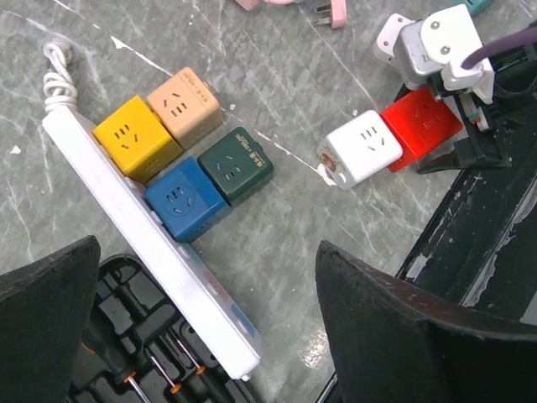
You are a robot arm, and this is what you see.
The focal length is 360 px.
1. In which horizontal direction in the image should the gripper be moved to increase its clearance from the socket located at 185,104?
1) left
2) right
2) right
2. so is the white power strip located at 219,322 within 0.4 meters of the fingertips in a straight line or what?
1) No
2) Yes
2) Yes
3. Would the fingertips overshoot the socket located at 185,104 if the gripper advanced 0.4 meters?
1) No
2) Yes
2) Yes
